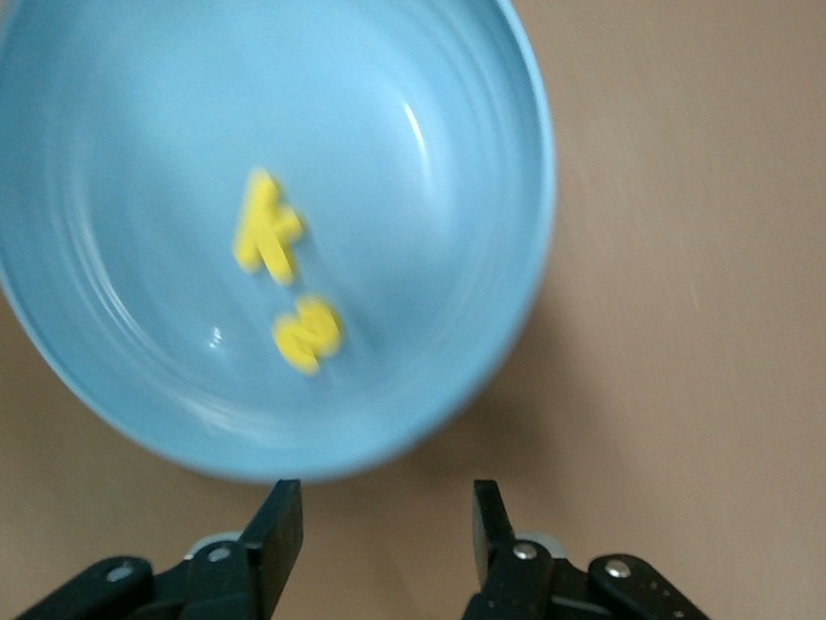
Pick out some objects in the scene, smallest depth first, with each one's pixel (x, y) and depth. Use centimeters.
blue bowl: [411, 140], 17.1 cm
yellow letter: [267, 229], 17.7 cm
yellow letter: [315, 333], 18.2 cm

